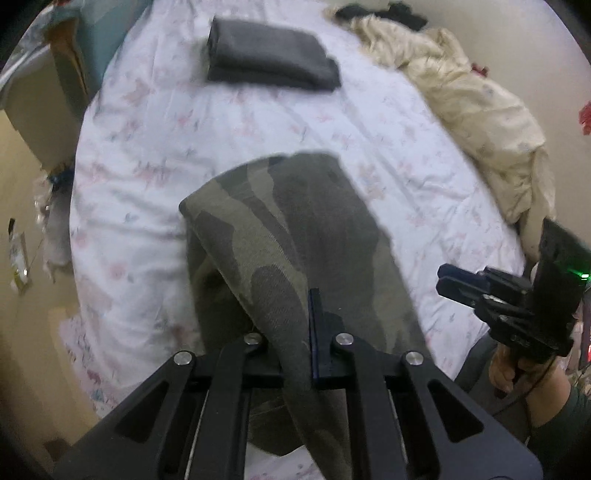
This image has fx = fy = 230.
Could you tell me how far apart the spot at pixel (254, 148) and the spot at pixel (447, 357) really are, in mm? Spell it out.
four hundred seventy-eight millimetres

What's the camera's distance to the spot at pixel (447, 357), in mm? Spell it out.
three hundred two millimetres

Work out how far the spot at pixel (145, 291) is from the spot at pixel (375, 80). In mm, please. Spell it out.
seven hundred twelve millimetres

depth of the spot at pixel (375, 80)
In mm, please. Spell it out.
five hundred fifteen millimetres

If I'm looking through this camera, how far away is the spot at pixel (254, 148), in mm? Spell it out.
three hundred two millimetres

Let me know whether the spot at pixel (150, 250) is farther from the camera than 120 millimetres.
yes

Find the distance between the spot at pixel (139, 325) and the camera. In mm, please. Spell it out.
one hundred sixty-nine millimetres

